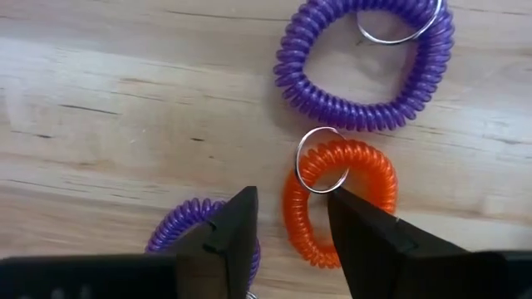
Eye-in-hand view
Q1. Report the purple spring keychain at (426,13)'s offset above or below the gripper's aim line in the gripper's own frame. In centimetres, please.
A1. 6.6 cm up

Q2. Give the horizontal offset in the image from the fingertips to the purple spring keychain at (426,13). In centimetres, please.
A2. 3.8 cm to the right

Q3. Work out how far left or right the orange-red spring keychain at (344,154) is from the claw. In centimetres, please.
A3. 1.7 cm to the right

Q4. How much up-down offset separates the orange-red spring keychain at (344,154) from the TCP's approach line in the tool frame? In centimetres, please.
A4. 2.0 cm up

